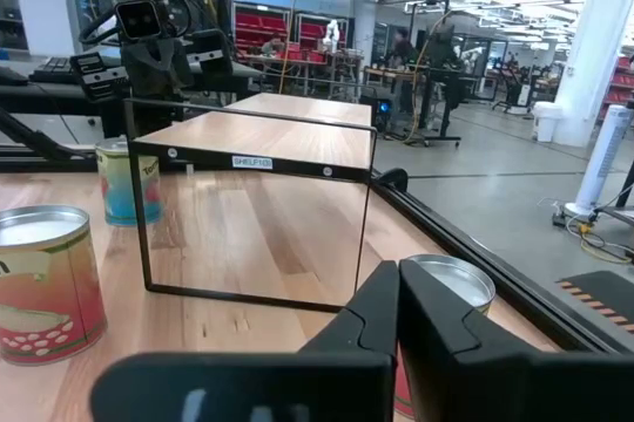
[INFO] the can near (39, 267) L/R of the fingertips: left
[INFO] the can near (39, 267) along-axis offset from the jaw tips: 13 centimetres
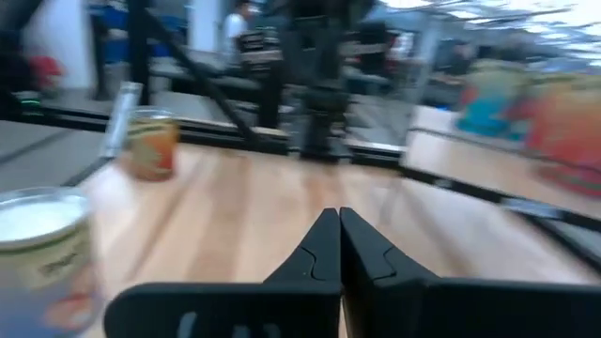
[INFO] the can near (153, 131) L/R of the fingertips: left
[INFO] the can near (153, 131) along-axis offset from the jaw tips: 33 centimetres
